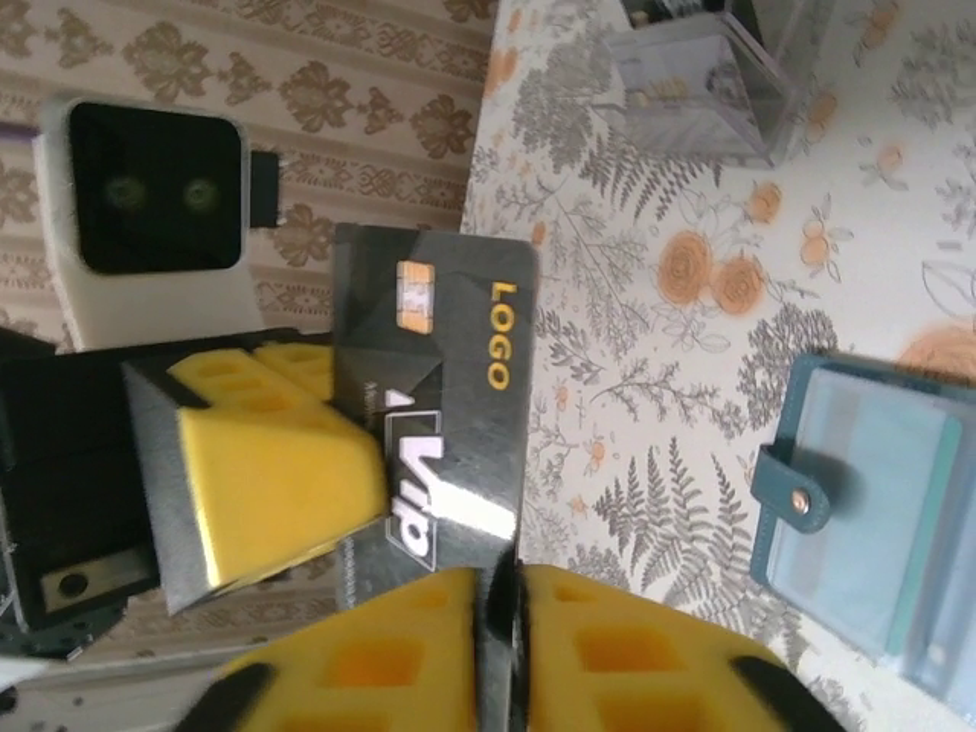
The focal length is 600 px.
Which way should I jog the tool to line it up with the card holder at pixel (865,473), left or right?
right

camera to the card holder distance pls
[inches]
8.5 in

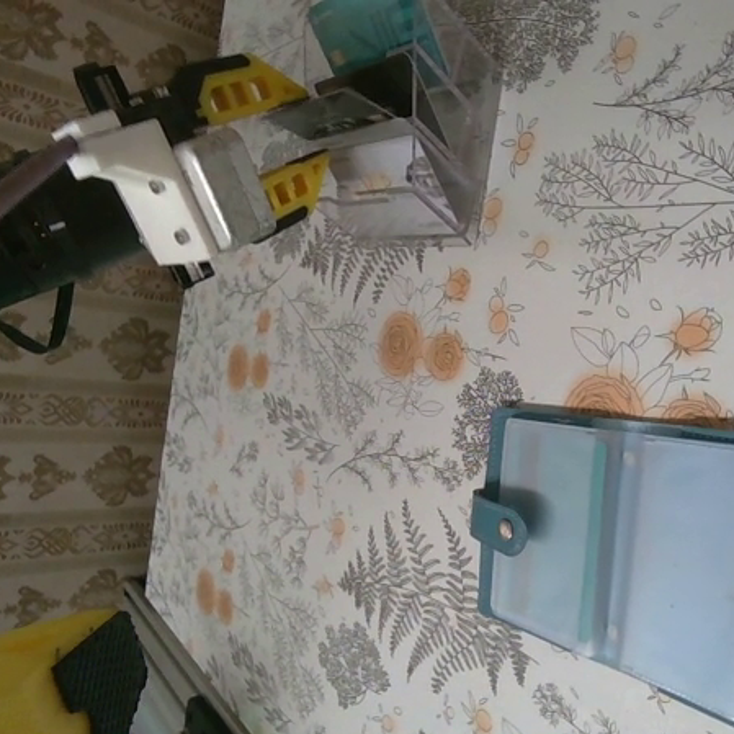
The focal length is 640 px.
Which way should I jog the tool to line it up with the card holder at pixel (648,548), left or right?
right

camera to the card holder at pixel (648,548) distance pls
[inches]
9.8 in

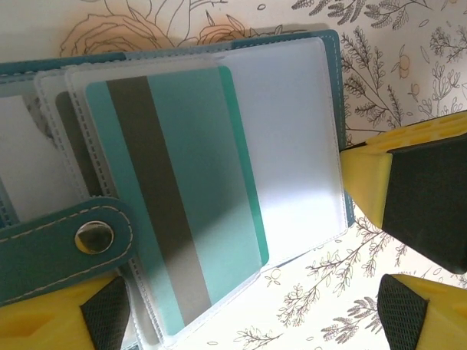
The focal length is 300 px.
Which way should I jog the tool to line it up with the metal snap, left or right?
left

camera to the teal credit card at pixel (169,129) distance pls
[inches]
3.8 in

